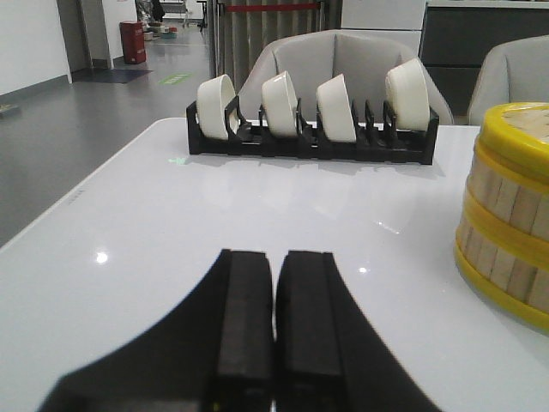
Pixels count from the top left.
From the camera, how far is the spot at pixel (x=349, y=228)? Around 49.7 centimetres.
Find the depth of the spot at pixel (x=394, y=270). 42.3 centimetres.
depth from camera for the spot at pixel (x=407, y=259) Depth: 43.9 centimetres.
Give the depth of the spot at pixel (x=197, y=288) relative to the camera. Estimated at 9.3 centimetres.
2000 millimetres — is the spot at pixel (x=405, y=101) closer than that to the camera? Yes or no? Yes
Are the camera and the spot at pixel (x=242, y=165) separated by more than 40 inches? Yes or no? No
